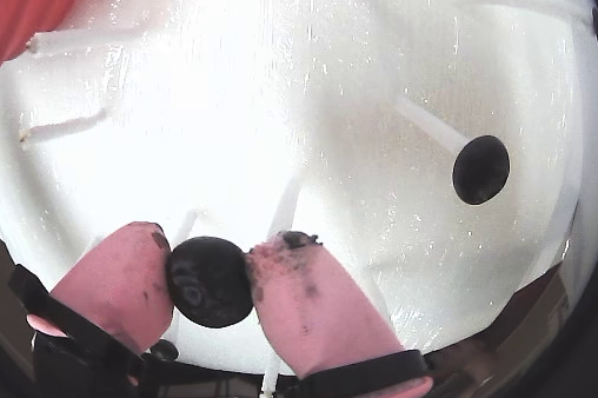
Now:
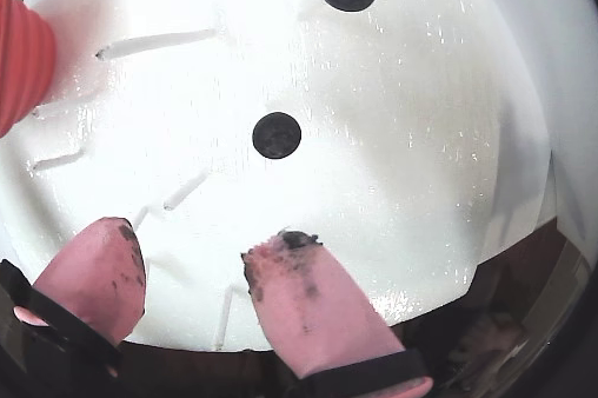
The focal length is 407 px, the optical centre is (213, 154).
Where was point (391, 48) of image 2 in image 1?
out of view
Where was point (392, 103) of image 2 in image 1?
out of view
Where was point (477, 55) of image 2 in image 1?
out of view
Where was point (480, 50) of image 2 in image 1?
out of view
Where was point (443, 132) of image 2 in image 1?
out of view
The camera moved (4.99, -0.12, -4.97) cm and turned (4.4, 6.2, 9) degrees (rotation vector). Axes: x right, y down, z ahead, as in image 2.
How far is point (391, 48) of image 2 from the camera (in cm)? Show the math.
Same point in image 1: out of view, so can't triangulate
Depth ≈ 16.4 cm
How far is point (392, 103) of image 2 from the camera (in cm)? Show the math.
Same point in image 1: out of view, so can't triangulate
Depth ≈ 16.3 cm
